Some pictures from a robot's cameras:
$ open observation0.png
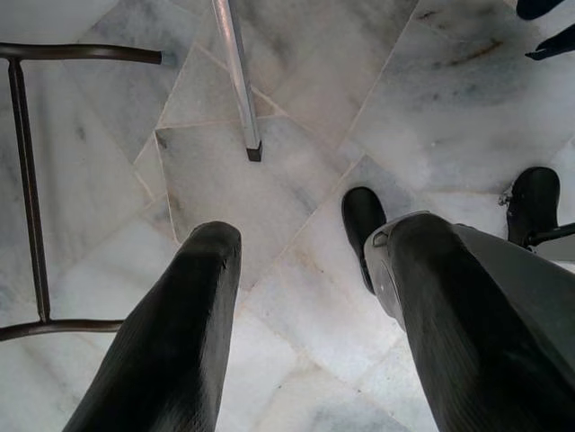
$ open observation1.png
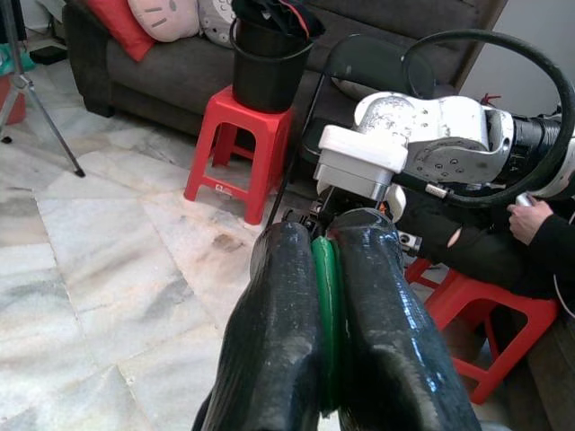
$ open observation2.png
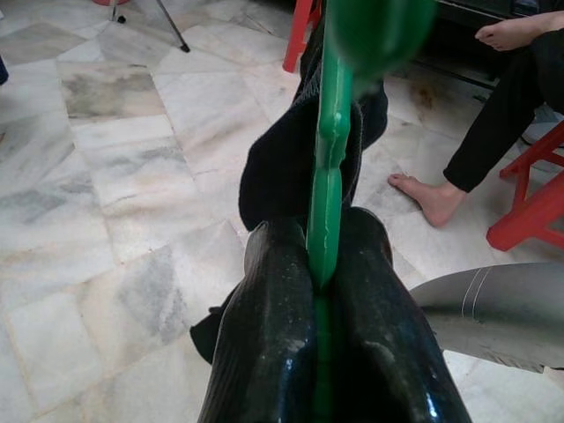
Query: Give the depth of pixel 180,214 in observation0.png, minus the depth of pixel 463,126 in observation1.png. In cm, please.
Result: 39.5cm
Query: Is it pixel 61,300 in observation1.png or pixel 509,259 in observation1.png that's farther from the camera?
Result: pixel 61,300 in observation1.png
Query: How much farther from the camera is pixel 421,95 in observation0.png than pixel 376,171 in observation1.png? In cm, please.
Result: 38.4cm
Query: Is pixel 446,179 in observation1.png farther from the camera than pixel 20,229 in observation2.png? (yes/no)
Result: no
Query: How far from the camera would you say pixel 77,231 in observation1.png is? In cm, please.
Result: 120.6cm
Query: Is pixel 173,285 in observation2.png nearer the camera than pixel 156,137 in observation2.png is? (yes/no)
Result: yes
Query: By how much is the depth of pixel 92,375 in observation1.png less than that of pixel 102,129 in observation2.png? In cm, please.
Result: 29.0cm
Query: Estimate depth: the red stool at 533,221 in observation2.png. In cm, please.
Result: 95.4cm
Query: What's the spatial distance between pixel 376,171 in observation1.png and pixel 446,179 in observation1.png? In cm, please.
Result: 12.1cm
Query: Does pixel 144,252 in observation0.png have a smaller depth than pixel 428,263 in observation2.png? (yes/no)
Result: yes
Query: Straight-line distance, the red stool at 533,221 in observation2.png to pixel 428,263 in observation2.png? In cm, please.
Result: 29.3cm
